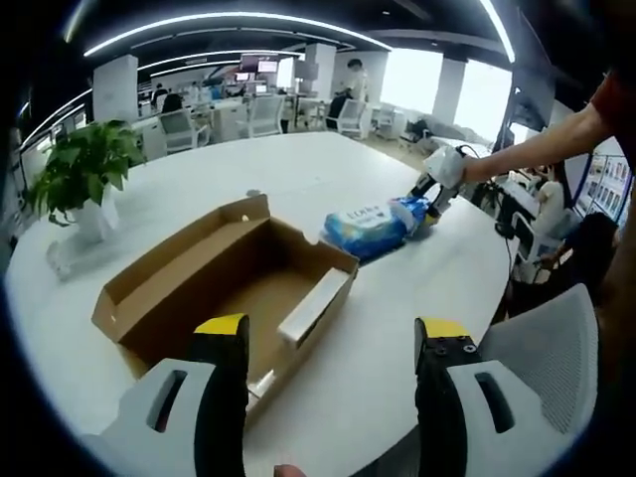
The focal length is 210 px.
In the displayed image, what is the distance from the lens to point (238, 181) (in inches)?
22.92

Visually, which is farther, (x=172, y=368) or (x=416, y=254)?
(x=416, y=254)

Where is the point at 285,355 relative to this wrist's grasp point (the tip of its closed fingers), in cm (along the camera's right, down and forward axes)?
(-5.1, 11.0, 10.9)

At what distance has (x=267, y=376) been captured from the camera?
7.58 inches

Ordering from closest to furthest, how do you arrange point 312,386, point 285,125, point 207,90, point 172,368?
point 172,368 < point 312,386 < point 285,125 < point 207,90

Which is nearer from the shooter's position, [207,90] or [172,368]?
[172,368]

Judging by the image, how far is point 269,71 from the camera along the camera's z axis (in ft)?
8.369

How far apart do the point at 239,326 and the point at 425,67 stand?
602.4 cm

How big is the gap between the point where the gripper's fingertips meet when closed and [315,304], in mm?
119

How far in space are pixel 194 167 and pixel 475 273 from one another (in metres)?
0.936

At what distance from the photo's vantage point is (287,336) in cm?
20.3

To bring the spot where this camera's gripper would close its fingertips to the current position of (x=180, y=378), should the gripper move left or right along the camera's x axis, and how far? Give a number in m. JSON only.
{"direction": "left", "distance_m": 0.044}

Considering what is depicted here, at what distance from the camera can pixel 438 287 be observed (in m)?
0.351

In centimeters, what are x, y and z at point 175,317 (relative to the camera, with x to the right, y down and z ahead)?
(-19.0, 10.9, 19.7)

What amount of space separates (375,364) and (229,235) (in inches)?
11.30

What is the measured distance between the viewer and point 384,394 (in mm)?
202

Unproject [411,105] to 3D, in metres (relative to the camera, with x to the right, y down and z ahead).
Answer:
(2.167, -3.181, 4.393)

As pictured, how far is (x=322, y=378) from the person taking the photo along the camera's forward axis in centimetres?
21.8

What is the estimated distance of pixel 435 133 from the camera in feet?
13.402

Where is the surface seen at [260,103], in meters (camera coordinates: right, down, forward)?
(-0.811, -1.553, 2.163)

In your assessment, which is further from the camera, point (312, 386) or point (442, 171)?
point (442, 171)

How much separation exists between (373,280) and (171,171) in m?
0.786

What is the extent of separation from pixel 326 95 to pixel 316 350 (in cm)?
673.0

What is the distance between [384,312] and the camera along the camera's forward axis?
12.01 inches

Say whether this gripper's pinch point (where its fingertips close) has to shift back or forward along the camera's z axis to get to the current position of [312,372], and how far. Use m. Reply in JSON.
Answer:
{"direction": "forward", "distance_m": 0.099}

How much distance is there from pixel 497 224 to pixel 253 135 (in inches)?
100.48

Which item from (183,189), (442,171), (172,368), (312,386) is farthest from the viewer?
(183,189)
